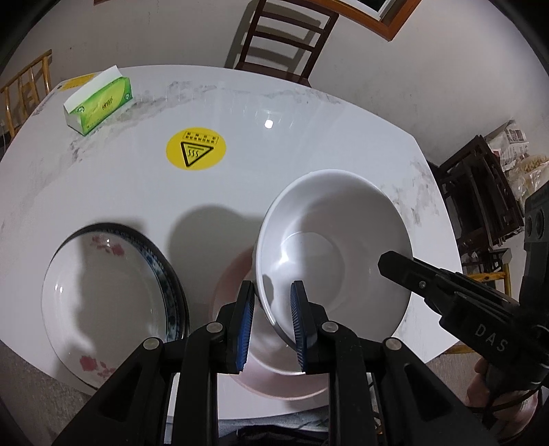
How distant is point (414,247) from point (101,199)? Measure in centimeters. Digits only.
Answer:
56.1
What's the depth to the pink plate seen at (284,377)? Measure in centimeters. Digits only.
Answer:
15.9
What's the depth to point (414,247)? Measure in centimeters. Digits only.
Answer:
36.8
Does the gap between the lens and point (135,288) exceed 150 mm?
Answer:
Yes.
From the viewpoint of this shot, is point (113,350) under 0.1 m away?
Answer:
No.
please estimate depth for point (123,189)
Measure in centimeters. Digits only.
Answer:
23.9
